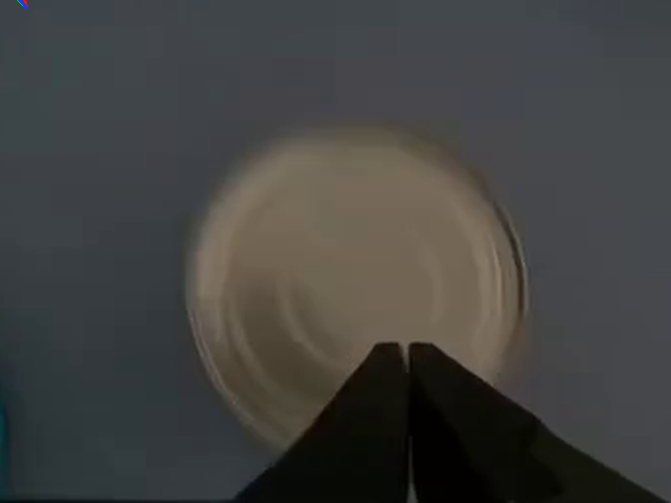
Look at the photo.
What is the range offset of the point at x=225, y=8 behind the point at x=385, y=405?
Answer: 11.6 cm.
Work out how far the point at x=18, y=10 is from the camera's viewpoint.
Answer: 18.6 cm.
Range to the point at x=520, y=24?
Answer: 20.9 cm.
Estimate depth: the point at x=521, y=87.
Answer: 20.6 cm.
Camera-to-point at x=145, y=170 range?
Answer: 18.5 cm.
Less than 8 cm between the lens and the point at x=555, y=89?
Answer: No.
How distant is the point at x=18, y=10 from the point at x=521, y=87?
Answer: 15.4 cm.
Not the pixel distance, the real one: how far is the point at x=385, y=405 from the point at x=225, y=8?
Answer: 15.4 cm.
